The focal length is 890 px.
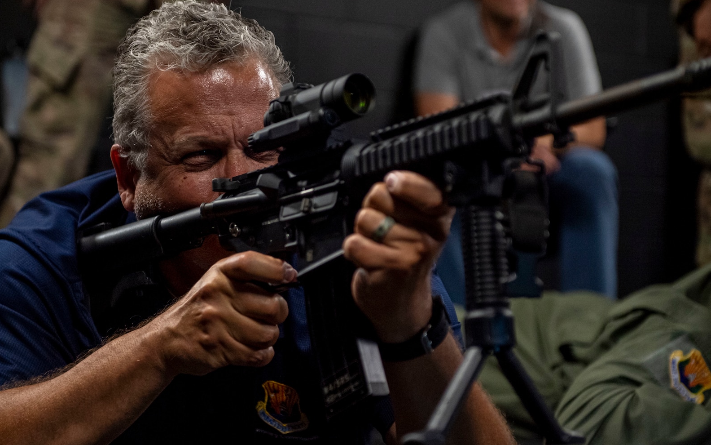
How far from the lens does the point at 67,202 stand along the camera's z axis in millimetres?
1422

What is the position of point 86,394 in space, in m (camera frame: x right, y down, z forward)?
(-0.32, 0.21, 1.07)

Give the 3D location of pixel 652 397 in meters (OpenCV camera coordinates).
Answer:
(0.55, 0.32, 1.65)

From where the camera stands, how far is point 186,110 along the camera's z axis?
1.20 metres

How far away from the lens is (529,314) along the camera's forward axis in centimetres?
231

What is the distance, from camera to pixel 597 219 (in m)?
2.89

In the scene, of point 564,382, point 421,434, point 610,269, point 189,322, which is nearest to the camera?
point 421,434

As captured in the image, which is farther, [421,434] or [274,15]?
[274,15]

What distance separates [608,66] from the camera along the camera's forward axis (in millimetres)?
3962

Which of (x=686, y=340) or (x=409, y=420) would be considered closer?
(x=409, y=420)

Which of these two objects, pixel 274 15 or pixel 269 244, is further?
pixel 274 15

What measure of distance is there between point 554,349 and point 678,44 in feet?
7.69

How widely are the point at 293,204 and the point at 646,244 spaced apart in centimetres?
323

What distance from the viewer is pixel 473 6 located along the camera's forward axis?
337cm

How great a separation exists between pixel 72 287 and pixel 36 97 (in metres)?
1.38

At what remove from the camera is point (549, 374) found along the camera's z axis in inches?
85.3

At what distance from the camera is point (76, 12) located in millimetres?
2481

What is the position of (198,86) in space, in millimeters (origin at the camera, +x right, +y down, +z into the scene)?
(-212, -184, 1202)

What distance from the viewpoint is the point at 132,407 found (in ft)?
3.48

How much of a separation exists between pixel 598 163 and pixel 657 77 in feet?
7.41

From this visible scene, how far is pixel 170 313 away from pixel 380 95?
2.58 m

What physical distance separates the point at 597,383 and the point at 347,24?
6.98 feet

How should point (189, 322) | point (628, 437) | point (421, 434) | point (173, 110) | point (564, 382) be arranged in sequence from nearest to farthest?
point (421, 434) < point (189, 322) < point (173, 110) < point (628, 437) < point (564, 382)
